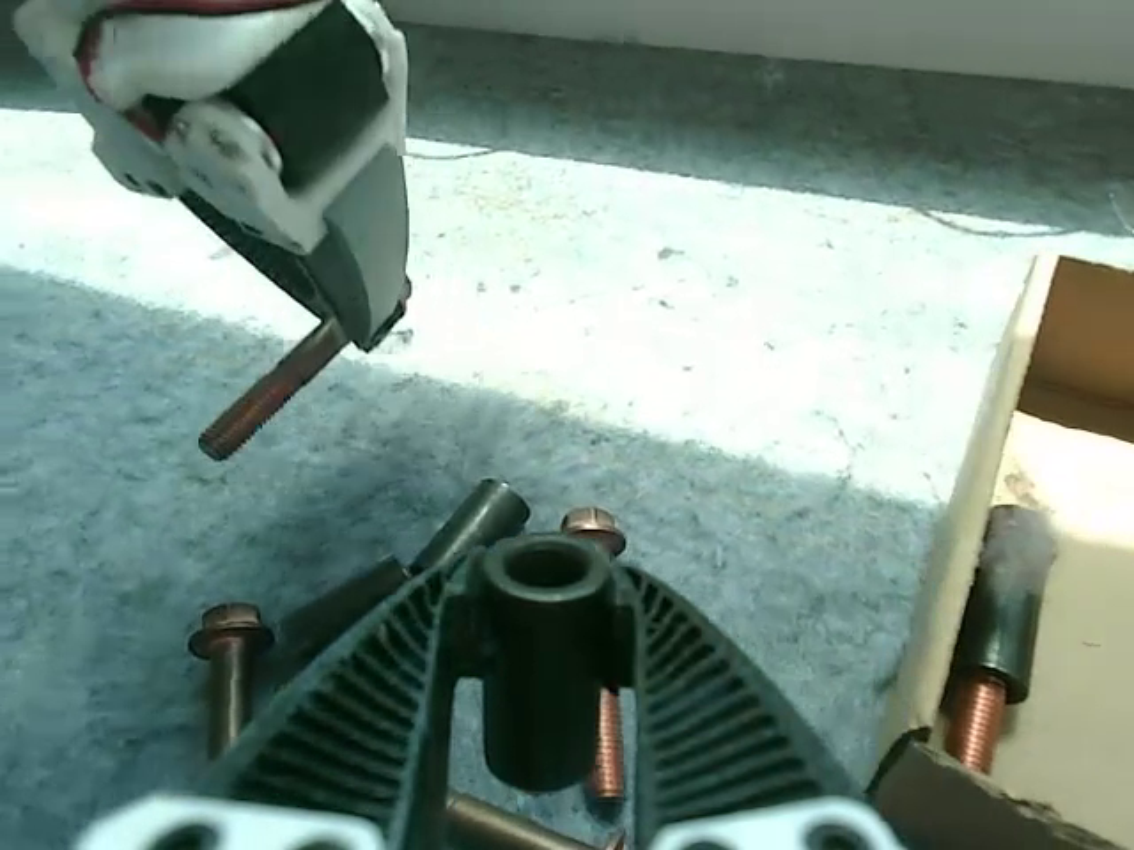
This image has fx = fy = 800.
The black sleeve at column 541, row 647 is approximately two centimetres in width.
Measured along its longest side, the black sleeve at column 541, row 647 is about four centimetres.
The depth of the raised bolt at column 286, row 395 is twenty-one centimetres.
